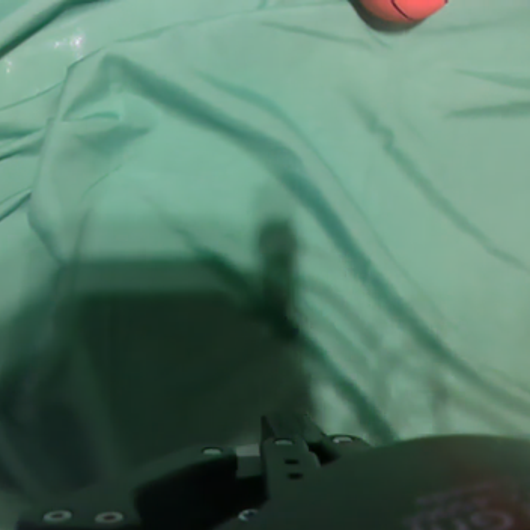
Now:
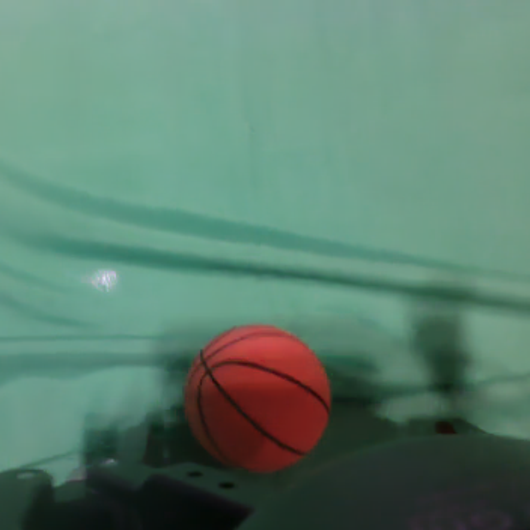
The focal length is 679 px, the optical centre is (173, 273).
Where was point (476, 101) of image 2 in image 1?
out of view
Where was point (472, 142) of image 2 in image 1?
out of view
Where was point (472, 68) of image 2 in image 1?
out of view
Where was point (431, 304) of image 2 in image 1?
out of view
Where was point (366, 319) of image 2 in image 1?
out of view
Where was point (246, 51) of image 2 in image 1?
out of view
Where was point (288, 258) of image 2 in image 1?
out of view
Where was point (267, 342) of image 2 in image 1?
out of view
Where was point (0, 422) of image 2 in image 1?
out of view
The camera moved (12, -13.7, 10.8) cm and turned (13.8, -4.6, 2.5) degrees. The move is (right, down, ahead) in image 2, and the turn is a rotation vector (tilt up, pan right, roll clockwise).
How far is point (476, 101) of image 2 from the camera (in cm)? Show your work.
Match in image 1: out of view, so can't triangulate
Depth by eye: about 33.0 cm
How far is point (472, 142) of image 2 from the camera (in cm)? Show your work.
Match in image 1: out of view, so can't triangulate
Depth by eye: about 32.8 cm
